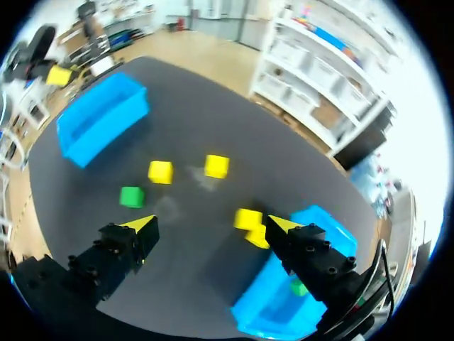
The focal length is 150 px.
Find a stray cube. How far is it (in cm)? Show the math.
Location: (248, 219)
Endpoints: (246, 230), (249, 209)
Apparent size = sqrt((249 - 246)^2 + (230 - 209)^2) = 21 px
Actual size ≈ 3.3 cm
Distance = focal length * actual size / apparent size = 150 * 3.3 / 21 = 23.6 cm
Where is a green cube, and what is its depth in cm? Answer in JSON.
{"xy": [131, 195], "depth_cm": 21.2}
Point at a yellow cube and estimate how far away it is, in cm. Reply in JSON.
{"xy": [159, 170], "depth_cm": 23.6}
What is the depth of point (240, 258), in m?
0.21
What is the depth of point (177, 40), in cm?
223.7
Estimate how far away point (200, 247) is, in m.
0.22
